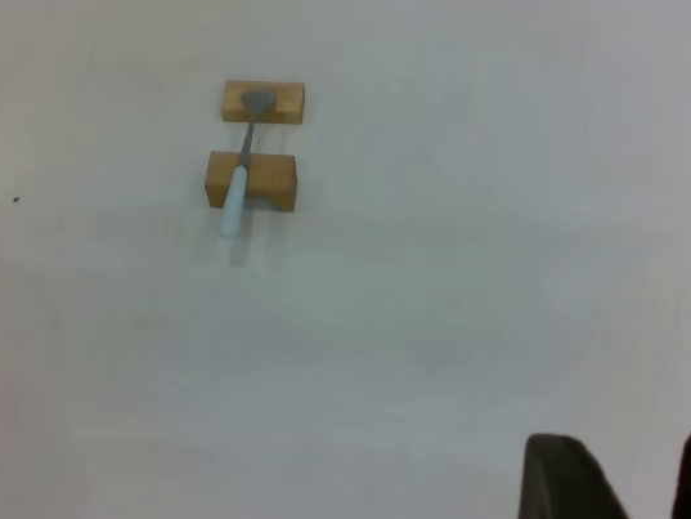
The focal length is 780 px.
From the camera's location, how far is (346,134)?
1.929ft

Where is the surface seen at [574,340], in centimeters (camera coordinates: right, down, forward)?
(14.6, 5.2, 50.7)

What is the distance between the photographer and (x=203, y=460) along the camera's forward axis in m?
0.461

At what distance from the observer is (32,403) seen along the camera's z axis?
0.476 m

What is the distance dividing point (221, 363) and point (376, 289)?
0.372 ft

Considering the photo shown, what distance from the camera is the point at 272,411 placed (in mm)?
477

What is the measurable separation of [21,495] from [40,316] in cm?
11.6

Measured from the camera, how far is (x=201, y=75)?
2.016 feet

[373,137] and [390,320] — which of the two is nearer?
[390,320]

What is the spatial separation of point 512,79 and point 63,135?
0.345 m

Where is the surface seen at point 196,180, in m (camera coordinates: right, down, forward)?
(-0.108, -0.057, 0.564)

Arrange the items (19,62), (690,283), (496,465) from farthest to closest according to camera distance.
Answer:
1. (19,62)
2. (690,283)
3. (496,465)

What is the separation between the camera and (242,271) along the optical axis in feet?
1.728

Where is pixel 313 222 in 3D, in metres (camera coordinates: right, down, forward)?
(-0.023, -0.026, 0.548)

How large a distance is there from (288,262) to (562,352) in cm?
18.7

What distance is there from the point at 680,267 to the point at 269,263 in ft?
0.903

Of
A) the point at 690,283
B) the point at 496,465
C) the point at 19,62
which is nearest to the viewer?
the point at 496,465

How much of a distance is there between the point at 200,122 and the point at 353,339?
211 millimetres

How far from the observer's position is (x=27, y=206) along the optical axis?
0.548 meters

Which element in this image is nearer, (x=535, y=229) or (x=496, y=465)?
(x=496, y=465)

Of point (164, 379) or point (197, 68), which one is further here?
point (197, 68)

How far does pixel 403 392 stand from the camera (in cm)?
48.6

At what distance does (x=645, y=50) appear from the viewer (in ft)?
2.092
